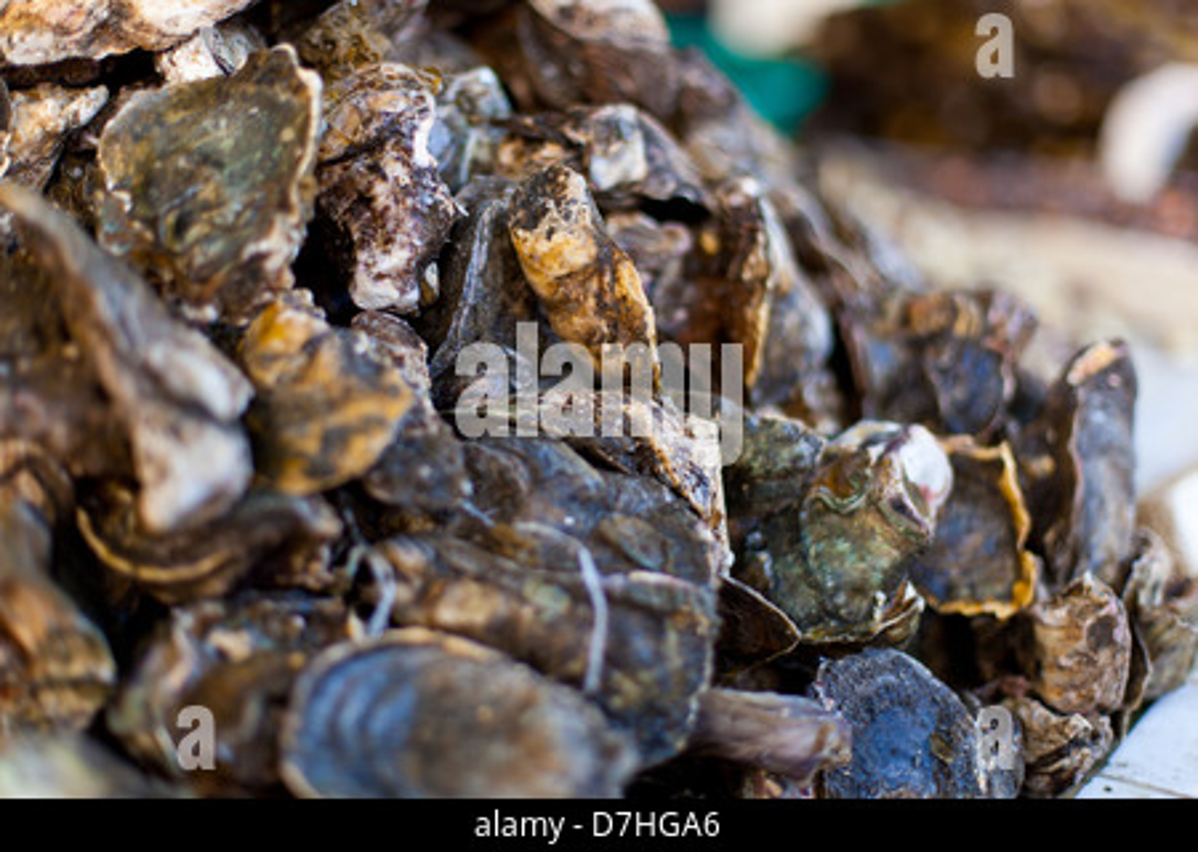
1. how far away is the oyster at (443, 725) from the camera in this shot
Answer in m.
0.378 meters
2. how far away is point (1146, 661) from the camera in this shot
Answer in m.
0.506 meters
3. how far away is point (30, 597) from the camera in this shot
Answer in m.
0.389 meters
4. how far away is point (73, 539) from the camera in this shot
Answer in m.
0.414 meters
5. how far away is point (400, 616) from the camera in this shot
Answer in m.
0.407 meters
